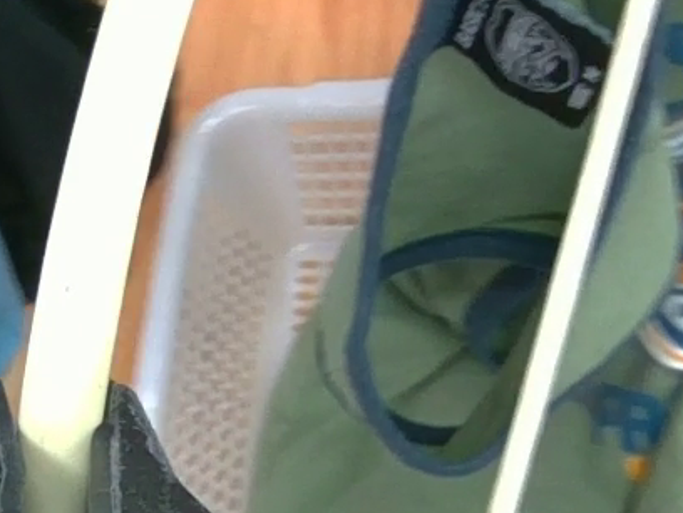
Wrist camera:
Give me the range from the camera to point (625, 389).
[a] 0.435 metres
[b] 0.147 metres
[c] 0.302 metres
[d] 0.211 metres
[a]
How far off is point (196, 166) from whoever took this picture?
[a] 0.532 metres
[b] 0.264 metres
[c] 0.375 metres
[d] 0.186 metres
[a]
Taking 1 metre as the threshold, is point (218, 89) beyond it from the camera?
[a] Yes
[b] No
[b]
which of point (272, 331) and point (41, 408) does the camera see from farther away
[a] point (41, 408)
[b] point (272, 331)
[b]
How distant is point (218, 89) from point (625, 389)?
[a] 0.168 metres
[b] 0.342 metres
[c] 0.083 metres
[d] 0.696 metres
[b]
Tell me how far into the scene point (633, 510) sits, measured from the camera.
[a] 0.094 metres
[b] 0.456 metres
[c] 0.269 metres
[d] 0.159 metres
[b]
